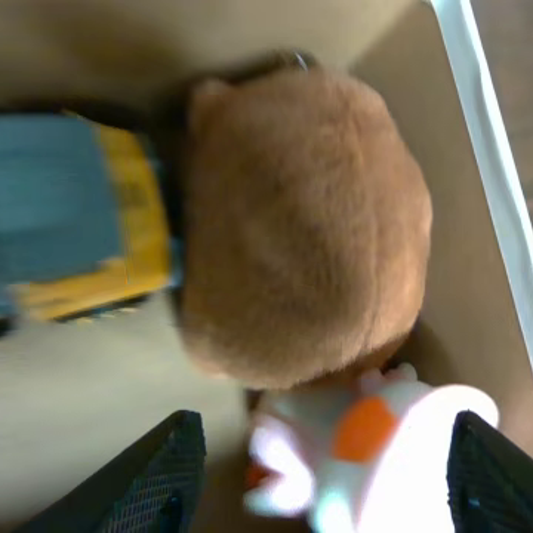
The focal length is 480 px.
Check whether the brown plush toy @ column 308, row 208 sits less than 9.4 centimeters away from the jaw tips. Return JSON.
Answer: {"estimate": true}
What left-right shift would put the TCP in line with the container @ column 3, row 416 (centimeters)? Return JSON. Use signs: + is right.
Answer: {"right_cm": -11}
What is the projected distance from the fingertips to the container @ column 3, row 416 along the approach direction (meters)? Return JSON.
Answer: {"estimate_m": 0.05}
